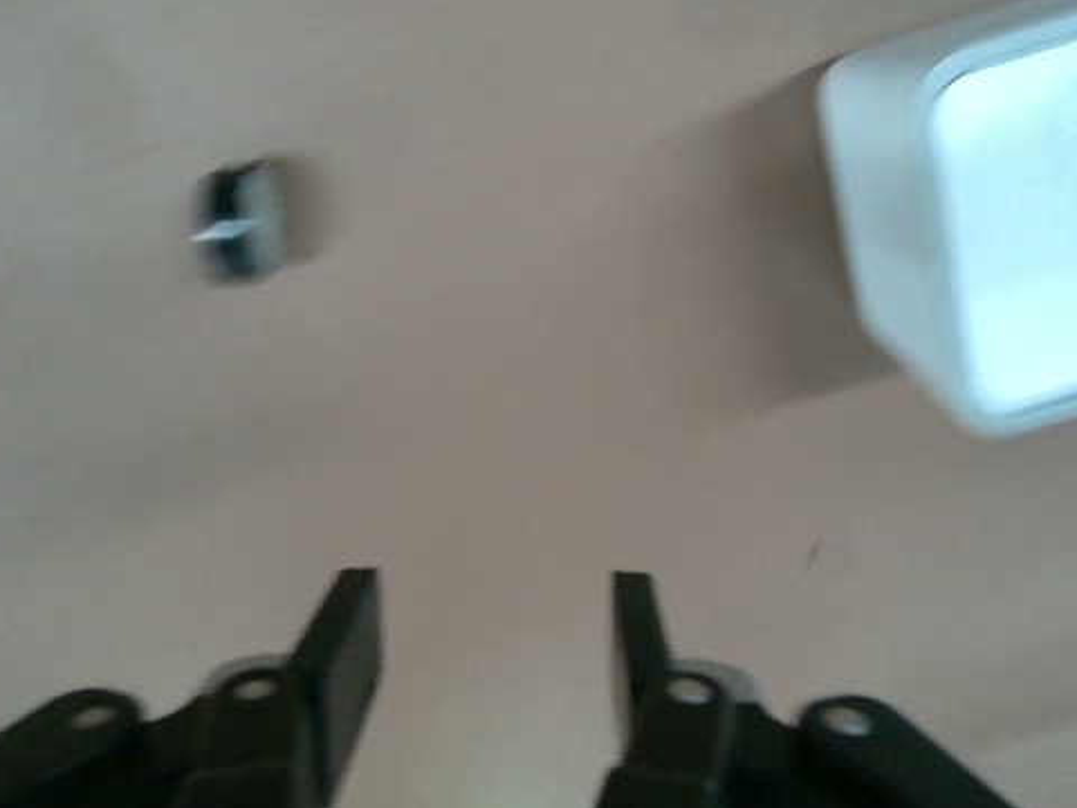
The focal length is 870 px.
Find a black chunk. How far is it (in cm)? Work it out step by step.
Location: (243, 218)
Edges: (238, 164), (238, 281)
Size in pixels = 281 - 164 = 117 px
Real size ≈ 5.2 cm
Depth = focal length × real size / size in pixels = 870 × 5.2 / 117 = 38.7 cm
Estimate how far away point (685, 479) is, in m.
0.475
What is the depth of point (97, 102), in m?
0.401
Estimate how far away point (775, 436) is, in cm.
46.8
